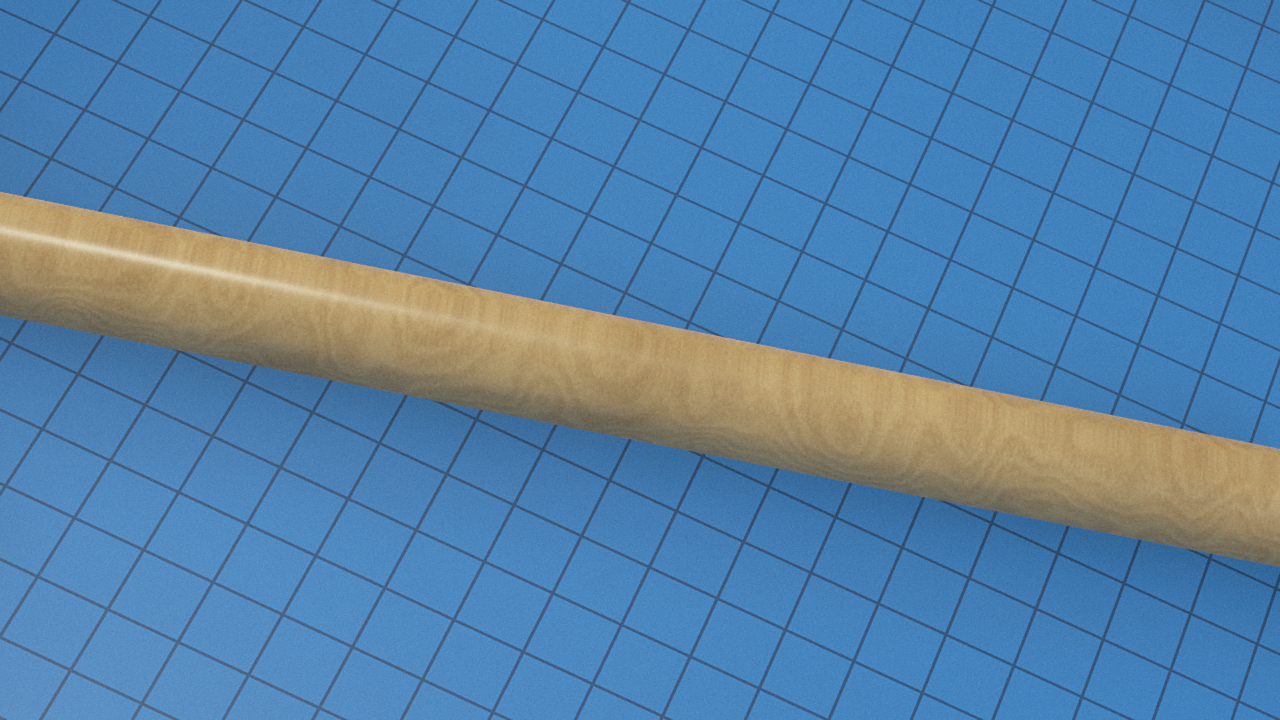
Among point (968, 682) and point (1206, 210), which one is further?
point (1206, 210)

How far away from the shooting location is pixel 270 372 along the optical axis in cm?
67.0

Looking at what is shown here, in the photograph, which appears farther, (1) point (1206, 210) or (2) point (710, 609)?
(1) point (1206, 210)

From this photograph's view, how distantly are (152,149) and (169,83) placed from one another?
0.019 m

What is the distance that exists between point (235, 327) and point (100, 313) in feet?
0.089

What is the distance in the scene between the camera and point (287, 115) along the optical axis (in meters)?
0.708

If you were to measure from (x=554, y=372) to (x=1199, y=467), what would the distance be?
13.6 centimetres

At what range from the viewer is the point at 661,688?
64.6cm

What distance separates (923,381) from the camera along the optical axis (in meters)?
0.672

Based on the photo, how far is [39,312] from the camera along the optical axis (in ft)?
2.136

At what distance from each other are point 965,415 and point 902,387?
14 mm

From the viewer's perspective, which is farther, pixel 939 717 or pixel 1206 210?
pixel 1206 210

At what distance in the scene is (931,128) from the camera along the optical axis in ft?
2.436

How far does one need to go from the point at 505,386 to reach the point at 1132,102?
18.8 cm

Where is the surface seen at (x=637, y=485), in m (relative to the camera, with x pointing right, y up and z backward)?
(-0.001, -0.026, -0.672)

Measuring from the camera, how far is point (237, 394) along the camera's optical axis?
66.5cm

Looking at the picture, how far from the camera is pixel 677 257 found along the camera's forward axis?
70.7 cm

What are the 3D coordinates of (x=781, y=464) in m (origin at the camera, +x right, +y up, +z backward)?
(0.029, -0.022, -0.670)

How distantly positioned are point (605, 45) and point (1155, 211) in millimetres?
132

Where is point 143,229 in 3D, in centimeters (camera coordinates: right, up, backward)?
(-10.1, 2.6, -65.4)

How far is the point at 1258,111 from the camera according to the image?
2.512ft
